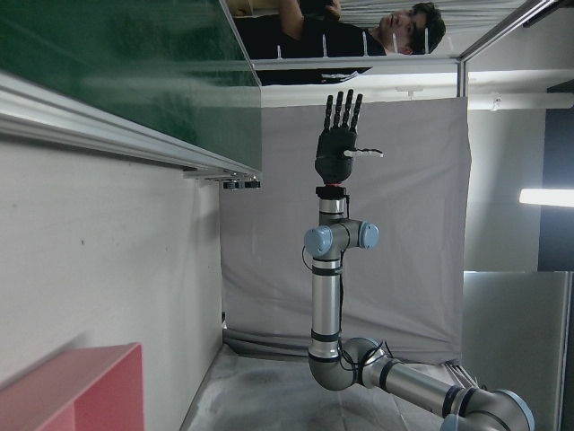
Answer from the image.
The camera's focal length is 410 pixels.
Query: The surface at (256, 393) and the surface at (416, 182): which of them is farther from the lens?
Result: surface at (416, 182)
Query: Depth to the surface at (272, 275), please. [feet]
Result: 5.4
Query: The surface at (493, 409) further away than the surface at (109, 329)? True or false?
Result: true
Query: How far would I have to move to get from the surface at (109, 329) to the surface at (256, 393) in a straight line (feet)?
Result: 2.6
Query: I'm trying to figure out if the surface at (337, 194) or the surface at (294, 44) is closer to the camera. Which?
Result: surface at (337, 194)
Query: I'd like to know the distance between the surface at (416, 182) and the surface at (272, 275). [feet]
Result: 2.2
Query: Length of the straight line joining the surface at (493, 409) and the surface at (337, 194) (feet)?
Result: 2.1
